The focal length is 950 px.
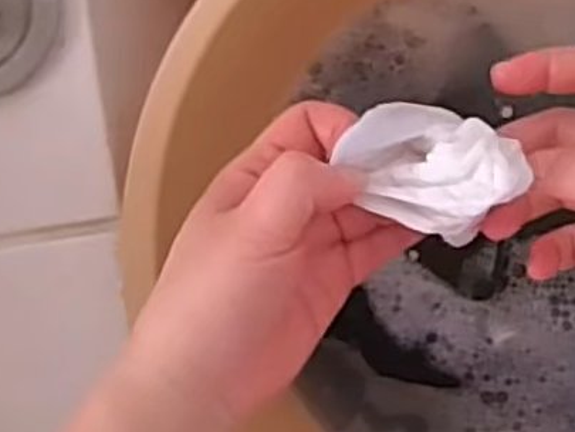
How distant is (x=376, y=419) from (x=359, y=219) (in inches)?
7.68

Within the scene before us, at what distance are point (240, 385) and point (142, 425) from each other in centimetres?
3.8

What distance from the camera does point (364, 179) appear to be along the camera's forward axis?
34.8cm

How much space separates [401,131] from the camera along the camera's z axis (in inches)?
13.87

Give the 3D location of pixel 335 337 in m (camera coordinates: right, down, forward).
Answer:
(0.028, 0.069, 0.541)

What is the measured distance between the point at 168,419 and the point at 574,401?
10.65 inches

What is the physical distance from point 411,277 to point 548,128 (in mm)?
181

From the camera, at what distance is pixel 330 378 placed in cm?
54.5

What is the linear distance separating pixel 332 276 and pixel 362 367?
16.9cm

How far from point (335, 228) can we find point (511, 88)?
0.091 metres

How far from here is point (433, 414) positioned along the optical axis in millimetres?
538

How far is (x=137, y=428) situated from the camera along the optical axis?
338 millimetres

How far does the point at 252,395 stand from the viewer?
0.363 m

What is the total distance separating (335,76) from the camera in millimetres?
554

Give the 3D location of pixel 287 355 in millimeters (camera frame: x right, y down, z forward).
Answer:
(1, 55, 375)

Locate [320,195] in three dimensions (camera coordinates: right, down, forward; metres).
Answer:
(0.012, -0.007, 0.335)

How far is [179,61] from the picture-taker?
453 millimetres

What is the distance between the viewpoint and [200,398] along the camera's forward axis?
0.342 meters
